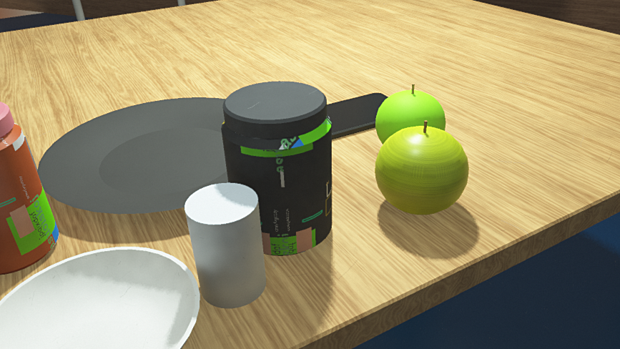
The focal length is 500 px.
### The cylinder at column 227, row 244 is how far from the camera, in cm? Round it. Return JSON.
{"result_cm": 32}

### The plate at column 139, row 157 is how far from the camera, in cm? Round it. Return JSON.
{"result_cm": 53}

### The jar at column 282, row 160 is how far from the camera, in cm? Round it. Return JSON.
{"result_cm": 34}

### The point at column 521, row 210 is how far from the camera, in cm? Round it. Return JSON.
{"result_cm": 44}

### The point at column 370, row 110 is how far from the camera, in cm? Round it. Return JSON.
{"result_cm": 61}

